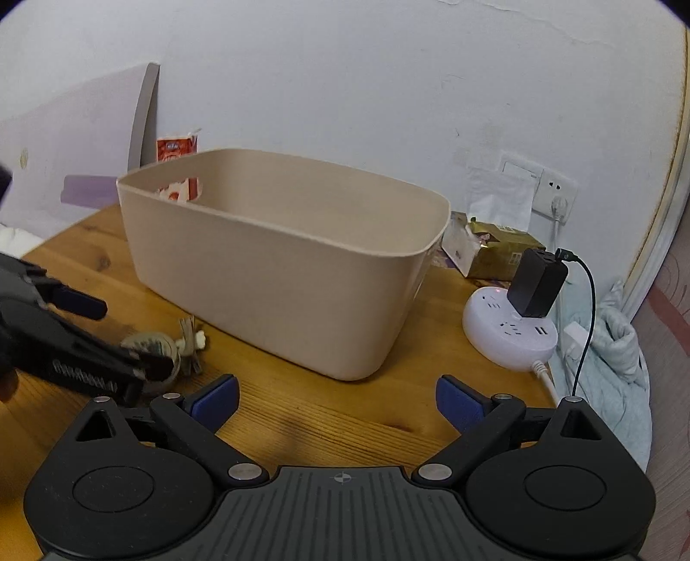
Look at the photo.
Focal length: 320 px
Give the depth of the spot at pixel (413, 463) relative to the camera. Use inches. 7.8 inches
depth from camera for the spot at pixel (232, 293)
Use inches. 9.2 inches
Tell me the distance between the camera and the spot at pixel (484, 422). Use inches. 2.9 inches
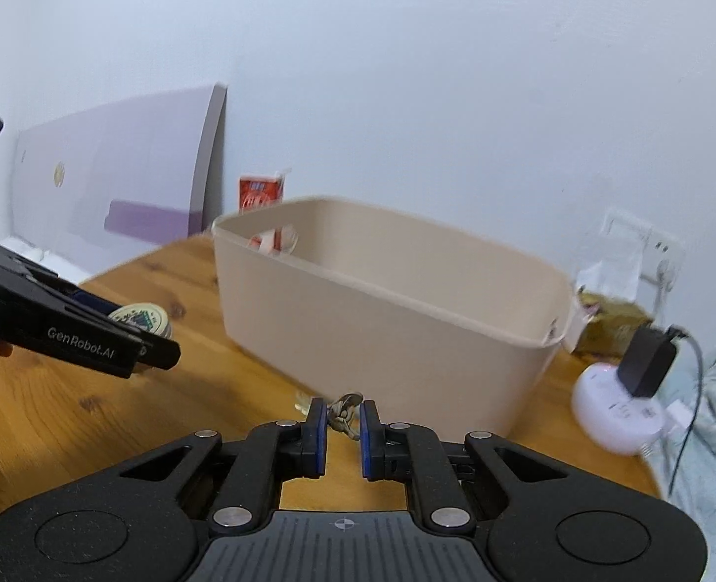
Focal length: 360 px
Give the depth of the spot at pixel (80, 165) relative to the camera. Use inches. 35.8 inches
depth from camera for the spot at pixel (72, 234)
Use inches. 38.6 inches
Tell me the distance between the camera and the spot at pixel (369, 509). Use inches. 8.2 inches
